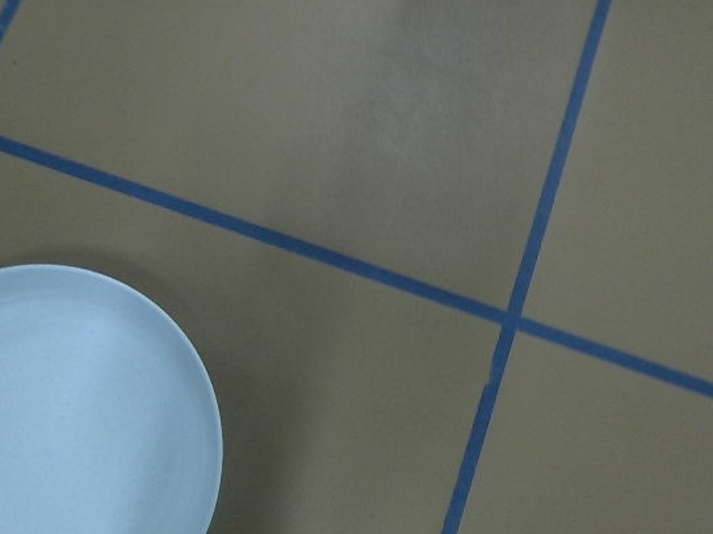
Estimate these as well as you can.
Operator: What is the depth value of the spot at (19, 303) (cm)?
Robot: 37.8cm
Operator: Please compute the straight-line distance between the spot at (19, 303) and the spot at (233, 84). Report lengths in cm.
Robot: 20.3cm
Operator: What's the distance to the spot at (233, 84) from the camera position (cm)?
Robot: 42.3cm
Operator: How far away from the viewer does the spot at (8, 383) sit (cm)?
Robot: 37.9cm
Operator: What distance separates the spot at (531, 188) from the camera (cm)?
Robot: 42.8cm
